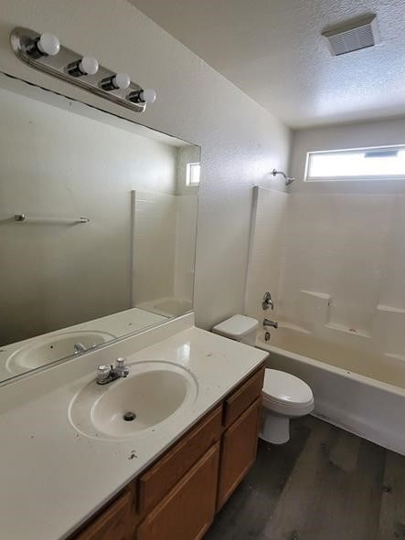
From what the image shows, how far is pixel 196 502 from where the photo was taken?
1.19 m

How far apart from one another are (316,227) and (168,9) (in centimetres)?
227

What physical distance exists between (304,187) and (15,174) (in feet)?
8.87

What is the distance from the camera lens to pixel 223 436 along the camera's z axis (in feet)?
4.39

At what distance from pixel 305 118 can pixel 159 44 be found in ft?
5.58

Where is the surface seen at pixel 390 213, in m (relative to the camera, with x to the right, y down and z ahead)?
(1.63, -0.50, 2.61)

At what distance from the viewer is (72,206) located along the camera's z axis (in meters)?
1.23

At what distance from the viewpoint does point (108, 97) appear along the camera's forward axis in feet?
3.83

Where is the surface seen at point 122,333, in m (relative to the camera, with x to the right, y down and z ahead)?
(-0.42, 0.33, 1.48)

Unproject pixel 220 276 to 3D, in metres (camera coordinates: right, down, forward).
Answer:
(0.13, 0.05, 2.24)

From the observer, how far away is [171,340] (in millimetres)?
1715

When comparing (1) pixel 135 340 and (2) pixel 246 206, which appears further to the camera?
(2) pixel 246 206

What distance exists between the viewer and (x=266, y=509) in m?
1.64

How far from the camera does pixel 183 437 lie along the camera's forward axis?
1.04 meters

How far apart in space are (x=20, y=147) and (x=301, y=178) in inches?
105

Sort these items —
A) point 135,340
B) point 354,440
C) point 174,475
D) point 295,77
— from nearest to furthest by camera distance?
point 174,475 < point 135,340 < point 295,77 < point 354,440

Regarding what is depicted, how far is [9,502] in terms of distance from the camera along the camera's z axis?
0.69 m

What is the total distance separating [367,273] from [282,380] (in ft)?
4.46

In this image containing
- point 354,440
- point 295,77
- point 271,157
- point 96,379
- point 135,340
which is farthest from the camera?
point 271,157

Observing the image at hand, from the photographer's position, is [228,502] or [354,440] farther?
[354,440]

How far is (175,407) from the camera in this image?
1.28m

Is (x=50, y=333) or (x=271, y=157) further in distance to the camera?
(x=271, y=157)

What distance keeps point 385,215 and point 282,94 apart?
1.40 meters
